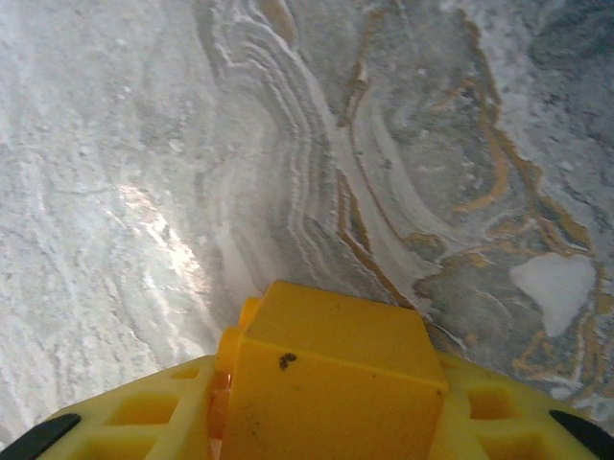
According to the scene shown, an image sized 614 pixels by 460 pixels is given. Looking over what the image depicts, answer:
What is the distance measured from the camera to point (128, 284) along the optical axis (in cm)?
10.2

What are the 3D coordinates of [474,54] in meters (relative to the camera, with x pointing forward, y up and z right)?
(0.082, 0.039, 0.037)

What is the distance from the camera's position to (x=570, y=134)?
84mm

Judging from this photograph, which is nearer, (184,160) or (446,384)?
(446,384)

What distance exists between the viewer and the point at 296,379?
6.9 centimetres

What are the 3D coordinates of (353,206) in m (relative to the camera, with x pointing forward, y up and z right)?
(0.092, 0.006, 0.011)

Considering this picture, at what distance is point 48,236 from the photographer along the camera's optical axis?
0.101 meters

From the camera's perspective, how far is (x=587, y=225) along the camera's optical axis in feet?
0.289

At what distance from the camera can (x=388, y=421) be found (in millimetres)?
69

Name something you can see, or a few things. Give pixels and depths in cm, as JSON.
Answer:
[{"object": "orange-yellow lego", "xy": [336, 356], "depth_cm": 6.9}]

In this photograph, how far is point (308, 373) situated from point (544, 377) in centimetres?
6.9

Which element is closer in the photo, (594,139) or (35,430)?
(35,430)

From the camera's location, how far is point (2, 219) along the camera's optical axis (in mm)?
101

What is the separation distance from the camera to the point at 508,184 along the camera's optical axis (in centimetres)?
8.8

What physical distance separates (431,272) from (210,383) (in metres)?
0.058

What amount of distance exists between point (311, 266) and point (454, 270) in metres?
0.036
